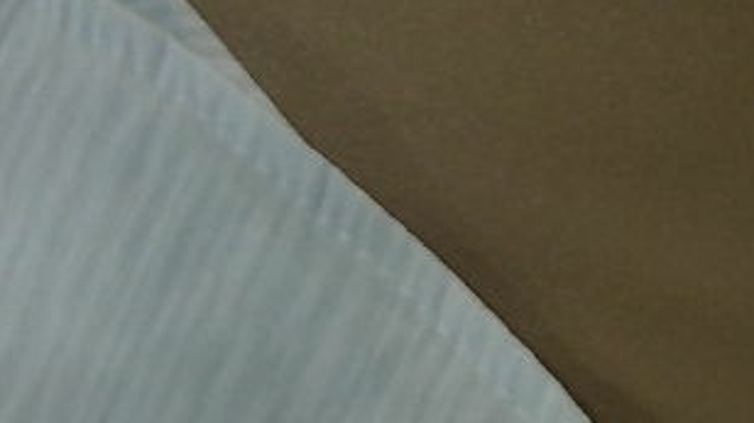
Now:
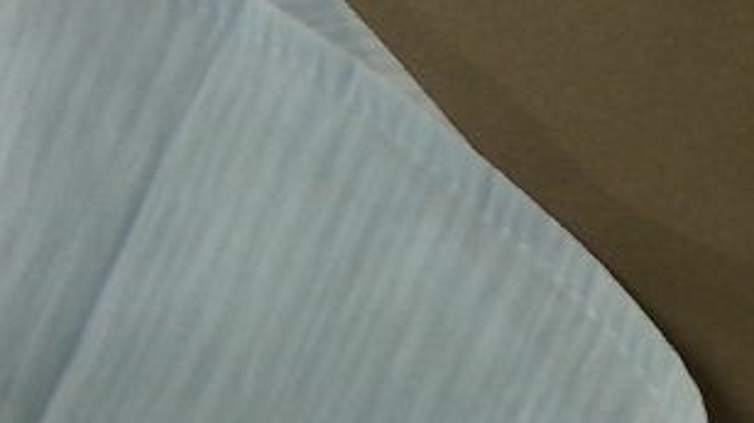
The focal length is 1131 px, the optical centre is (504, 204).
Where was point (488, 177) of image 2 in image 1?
[323, 175]
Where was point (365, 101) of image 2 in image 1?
[181, 86]
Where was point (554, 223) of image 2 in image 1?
[398, 226]
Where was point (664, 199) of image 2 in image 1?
[524, 198]
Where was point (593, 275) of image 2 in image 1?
[445, 286]
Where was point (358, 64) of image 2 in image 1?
[172, 44]
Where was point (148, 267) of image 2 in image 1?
out of view
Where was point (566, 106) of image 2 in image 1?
[414, 92]
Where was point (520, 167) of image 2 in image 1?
[361, 162]
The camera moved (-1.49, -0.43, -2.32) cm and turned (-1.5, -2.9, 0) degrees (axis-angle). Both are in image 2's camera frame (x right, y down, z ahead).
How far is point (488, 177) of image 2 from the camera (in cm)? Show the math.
Same point in image 1: (323, 175)
Lens distortion: small
Without the rotation = (323, 175) rotated by (1.5, 2.9, 0) degrees = (381, 146)
Parallax in x = 381 - 488 = -107 px
Pixels from centre = 381 - 504 = -123 px
Depth = (focal length * move right - pixels from centre * move ahead) / parallax = (1131 * (-1.49) - (-123) * (-2.32)) / (-107) = (-1685.19 - 285.36) / (-107) = -1970.55 / (-107) = 18.4 cm
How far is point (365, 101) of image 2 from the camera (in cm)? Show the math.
Same point in image 1: (181, 86)
Lens distortion: small
Without the rotation = (181, 86) rotated by (1.5, 2.9, 0) degrees = (241, 58)
Parallax in x = 241 - 365 = -124 px
Pixels from centre = 241 - 504 = -263 px
Depth = (focal length * move right - pixels from centre * move ahead) / parallax = (1131 * (-1.49) - (-263) * (-2.32)) / (-124) = (-1685.19 - 610.16) / (-124) = -2295.35 / (-124) = 18.5 cm
